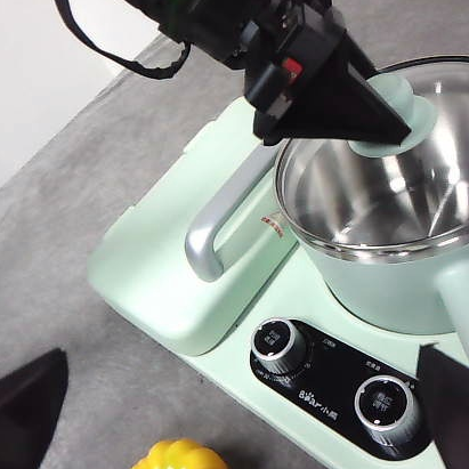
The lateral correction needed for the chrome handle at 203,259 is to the left.
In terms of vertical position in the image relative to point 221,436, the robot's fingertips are further up.
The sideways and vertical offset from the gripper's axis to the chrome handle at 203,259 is 0.03 metres to the left and 0.08 metres down.
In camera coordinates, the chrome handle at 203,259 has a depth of 0.37 metres.
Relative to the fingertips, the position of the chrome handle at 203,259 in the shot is higher.
